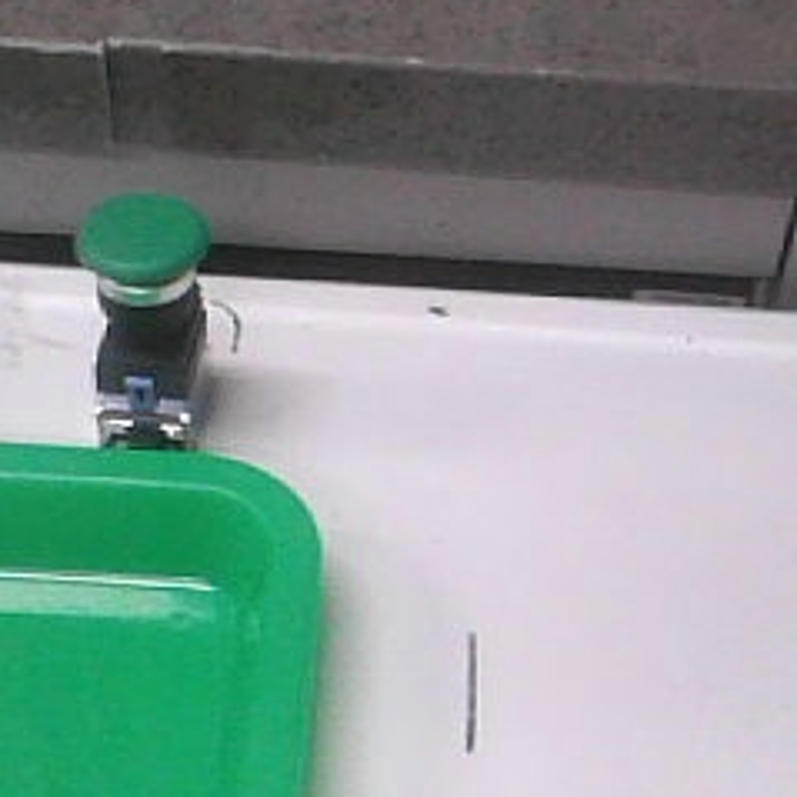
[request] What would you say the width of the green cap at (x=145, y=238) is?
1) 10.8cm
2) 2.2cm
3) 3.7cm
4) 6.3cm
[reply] 3) 3.7cm
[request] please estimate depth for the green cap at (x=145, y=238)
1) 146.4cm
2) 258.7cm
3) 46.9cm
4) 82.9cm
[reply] 3) 46.9cm
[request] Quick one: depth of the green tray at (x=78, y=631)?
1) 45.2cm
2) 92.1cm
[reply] 1) 45.2cm
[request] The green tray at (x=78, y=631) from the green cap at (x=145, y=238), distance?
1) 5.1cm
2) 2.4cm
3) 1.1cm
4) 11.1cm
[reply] 4) 11.1cm
